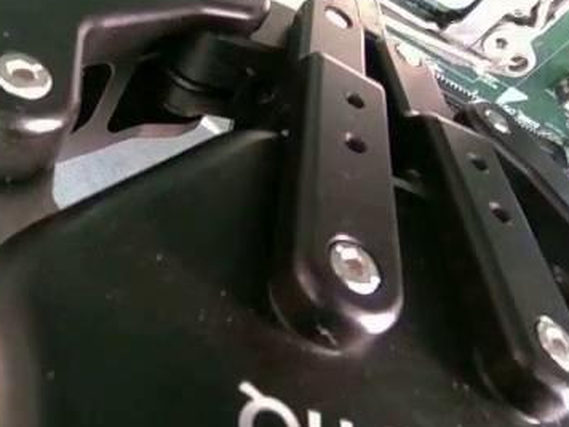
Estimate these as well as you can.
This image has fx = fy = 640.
the surface at (470, 8) distance from viewpoint ... 6.2 in
depth at the surface at (0, 87) ... 2.6 in
spatial distance the surface at (211, 267) to the surface at (400, 79) ... 2.3 in
proximity winner the surface at (400, 79) vs the surface at (417, 400) ... the surface at (417, 400)
the surface at (510, 336) depth value ... 2.6 in
the surface at (211, 267) depth ... 2.5 in
